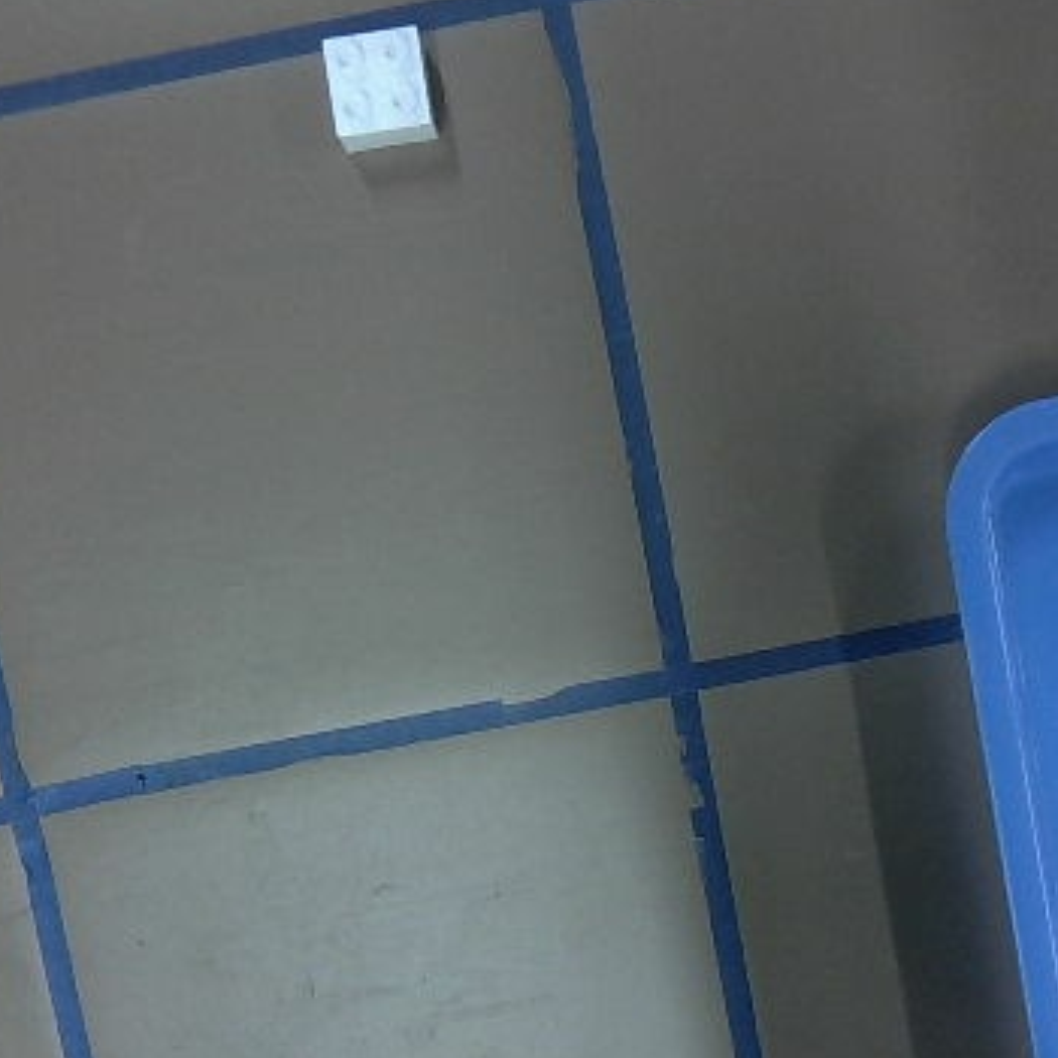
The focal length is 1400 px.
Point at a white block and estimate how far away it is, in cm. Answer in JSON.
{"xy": [379, 80], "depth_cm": 45.3}
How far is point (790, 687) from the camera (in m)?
0.493
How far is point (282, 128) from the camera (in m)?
0.474
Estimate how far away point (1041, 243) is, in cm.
47.9
